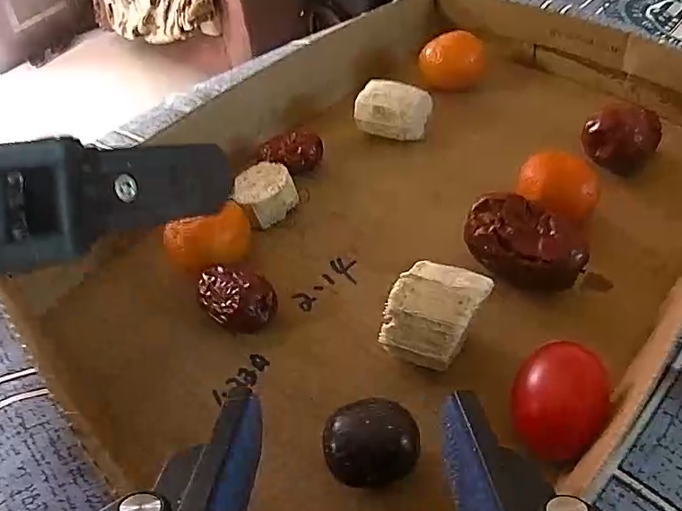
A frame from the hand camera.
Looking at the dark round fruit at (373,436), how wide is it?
It measures about 2.6 cm.
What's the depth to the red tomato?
Close to 13.5 cm.
